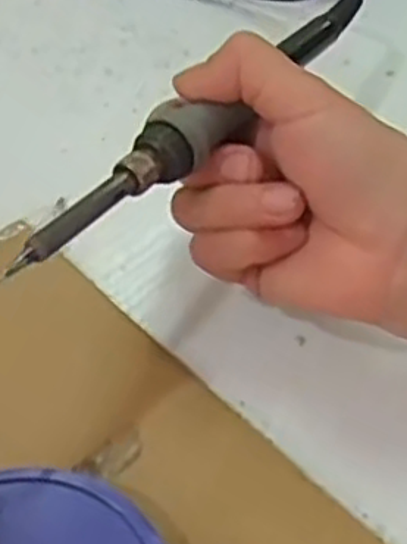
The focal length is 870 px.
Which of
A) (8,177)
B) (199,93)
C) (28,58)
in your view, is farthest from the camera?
(28,58)

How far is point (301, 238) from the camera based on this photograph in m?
0.297

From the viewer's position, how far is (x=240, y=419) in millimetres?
311

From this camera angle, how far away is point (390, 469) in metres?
0.310

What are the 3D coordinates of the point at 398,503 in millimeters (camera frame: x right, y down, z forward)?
(66, 78, 303)

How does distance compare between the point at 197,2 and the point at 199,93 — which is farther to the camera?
the point at 197,2

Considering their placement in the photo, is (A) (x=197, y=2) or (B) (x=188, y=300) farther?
(A) (x=197, y=2)

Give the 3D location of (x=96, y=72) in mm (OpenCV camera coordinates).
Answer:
(-51, -95, 410)

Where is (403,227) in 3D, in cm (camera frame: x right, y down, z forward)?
(6.3, -1.4, 27.3)

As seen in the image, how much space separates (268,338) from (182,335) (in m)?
0.032

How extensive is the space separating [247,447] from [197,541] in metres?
0.035

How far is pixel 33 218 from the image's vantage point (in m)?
0.359

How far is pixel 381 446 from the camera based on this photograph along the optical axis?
12.38 inches

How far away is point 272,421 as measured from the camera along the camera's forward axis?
0.317 metres

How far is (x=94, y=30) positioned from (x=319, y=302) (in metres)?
0.209

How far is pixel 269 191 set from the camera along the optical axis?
291 millimetres

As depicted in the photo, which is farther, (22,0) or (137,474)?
(22,0)

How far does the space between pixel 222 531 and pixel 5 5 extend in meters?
0.283

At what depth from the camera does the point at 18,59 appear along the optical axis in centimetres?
41.2

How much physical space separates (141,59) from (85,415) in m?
0.185

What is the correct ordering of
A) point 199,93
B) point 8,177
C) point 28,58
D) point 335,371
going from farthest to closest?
point 28,58
point 8,177
point 335,371
point 199,93

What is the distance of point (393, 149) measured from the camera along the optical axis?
0.906 ft
